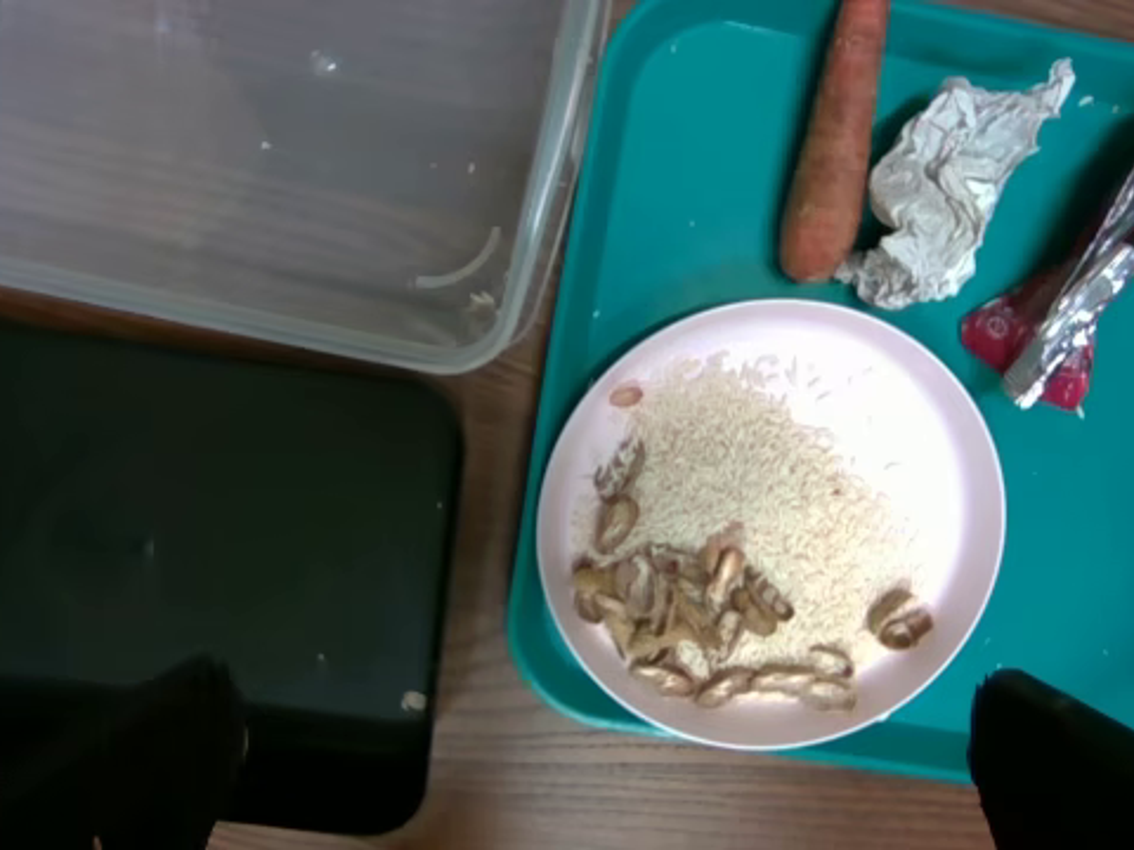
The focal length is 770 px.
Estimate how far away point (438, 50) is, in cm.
28.6
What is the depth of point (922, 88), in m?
0.295
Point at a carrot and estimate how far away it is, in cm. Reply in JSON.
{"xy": [825, 201], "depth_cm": 27.4}
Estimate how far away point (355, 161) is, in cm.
29.3
